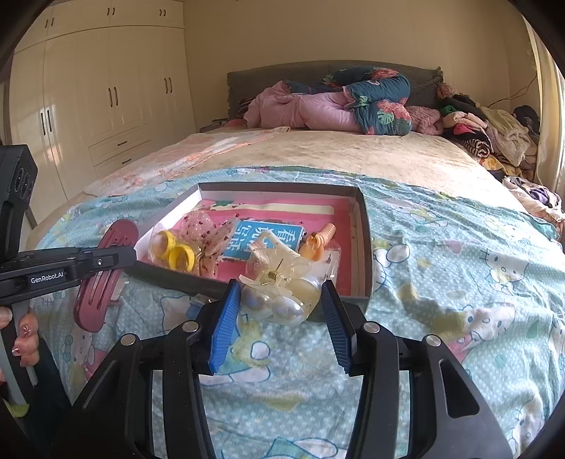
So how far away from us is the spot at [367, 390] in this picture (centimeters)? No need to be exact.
5 centimeters
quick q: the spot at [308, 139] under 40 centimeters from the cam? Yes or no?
no
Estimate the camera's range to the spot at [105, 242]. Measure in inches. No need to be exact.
6 inches
